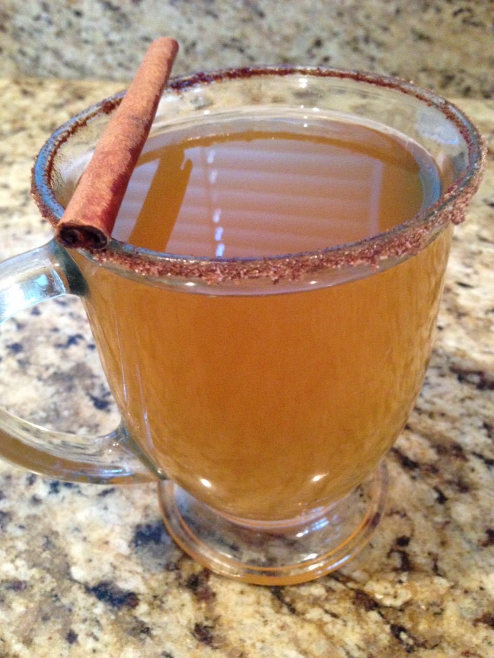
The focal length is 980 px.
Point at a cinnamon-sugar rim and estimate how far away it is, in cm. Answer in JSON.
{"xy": [278, 263], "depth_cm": 19.1}
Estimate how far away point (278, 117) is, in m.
0.29
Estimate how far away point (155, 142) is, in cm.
28.0
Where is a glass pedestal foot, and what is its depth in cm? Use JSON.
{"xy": [277, 539], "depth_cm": 27.8}
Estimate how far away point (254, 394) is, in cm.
21.5
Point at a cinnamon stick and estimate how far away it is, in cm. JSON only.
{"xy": [116, 153], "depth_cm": 22.1}
